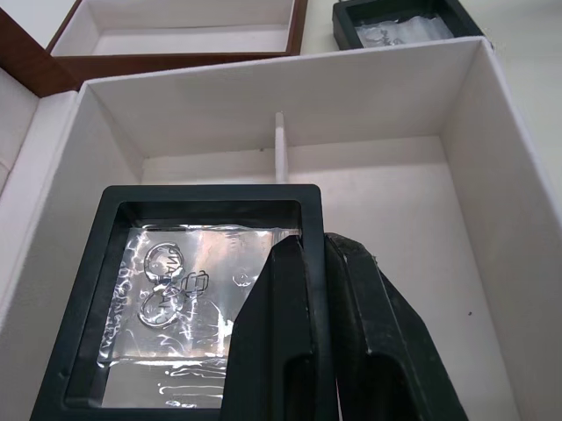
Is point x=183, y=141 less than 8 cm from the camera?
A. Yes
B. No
B.

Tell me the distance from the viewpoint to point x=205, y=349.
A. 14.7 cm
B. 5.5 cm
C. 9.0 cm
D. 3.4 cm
C.

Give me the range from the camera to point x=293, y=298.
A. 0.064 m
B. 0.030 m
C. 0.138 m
A.

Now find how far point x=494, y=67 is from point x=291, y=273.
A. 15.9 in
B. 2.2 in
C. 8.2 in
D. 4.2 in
D.

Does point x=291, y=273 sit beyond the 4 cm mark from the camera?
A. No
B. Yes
B.

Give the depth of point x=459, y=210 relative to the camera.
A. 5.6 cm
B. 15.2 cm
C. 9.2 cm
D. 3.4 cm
B.

